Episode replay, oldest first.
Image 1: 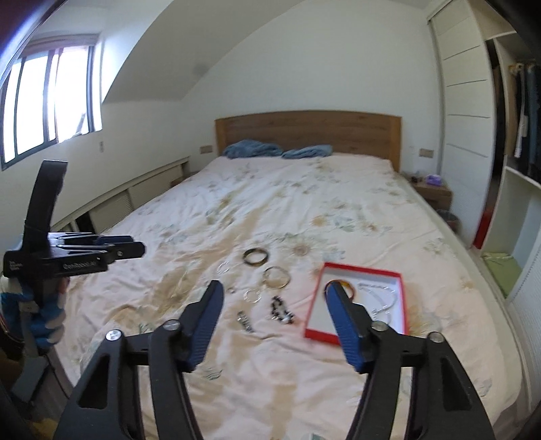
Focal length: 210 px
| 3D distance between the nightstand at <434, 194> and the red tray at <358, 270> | 1.573m |
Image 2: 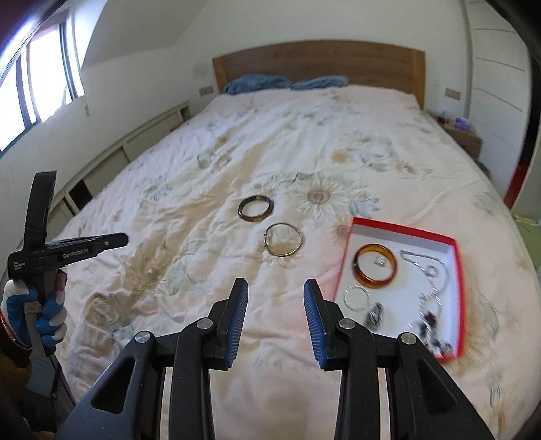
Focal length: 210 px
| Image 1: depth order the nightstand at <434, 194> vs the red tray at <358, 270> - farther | the nightstand |
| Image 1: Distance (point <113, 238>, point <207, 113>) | 2.245m |
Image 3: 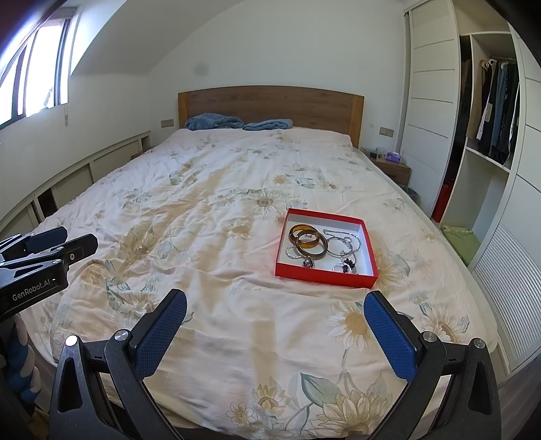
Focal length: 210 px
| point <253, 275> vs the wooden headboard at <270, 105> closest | point <253, 275> |
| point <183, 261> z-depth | 0.422m |
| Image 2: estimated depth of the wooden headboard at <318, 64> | 1.265m |
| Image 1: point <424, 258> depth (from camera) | 0.506m |
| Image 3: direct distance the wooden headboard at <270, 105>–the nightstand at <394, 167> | 1.296m |
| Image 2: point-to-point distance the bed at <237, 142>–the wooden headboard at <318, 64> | 1.236m |
